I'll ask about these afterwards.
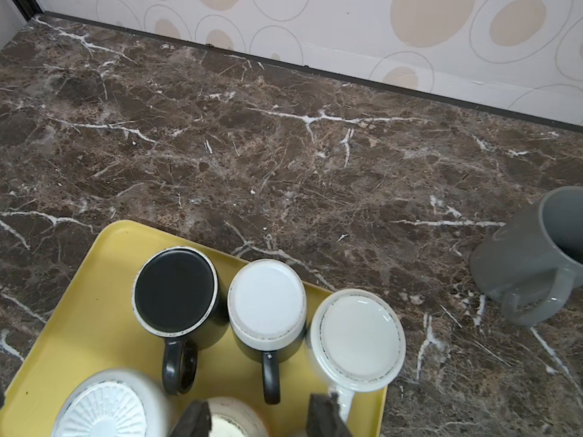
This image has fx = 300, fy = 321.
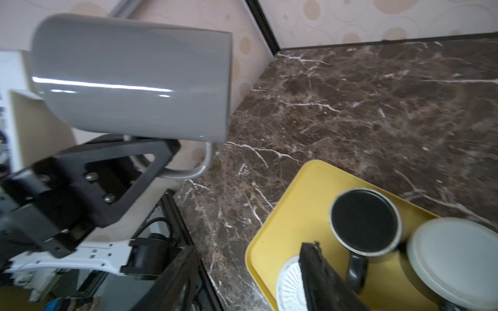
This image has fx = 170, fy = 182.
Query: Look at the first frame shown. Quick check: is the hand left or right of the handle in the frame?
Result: right
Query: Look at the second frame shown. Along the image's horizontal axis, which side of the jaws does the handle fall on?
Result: right
